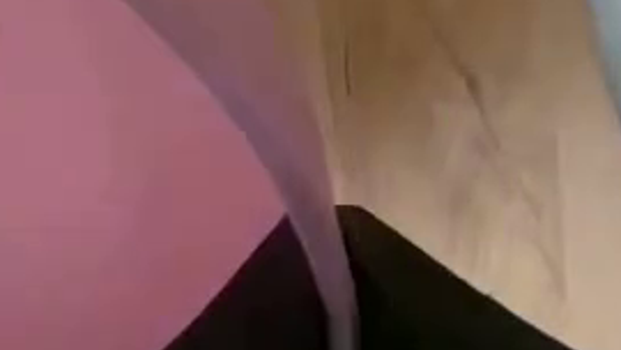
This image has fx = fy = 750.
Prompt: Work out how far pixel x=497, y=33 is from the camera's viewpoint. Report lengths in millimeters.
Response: ~143 millimeters

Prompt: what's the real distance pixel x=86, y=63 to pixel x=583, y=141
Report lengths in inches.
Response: ~3.7 inches

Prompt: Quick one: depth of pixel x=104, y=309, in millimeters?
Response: ~136 millimeters

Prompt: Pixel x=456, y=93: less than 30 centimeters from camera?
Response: yes

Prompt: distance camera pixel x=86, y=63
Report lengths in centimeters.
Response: ~11.9 centimeters

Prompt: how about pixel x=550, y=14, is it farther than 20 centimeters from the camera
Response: no

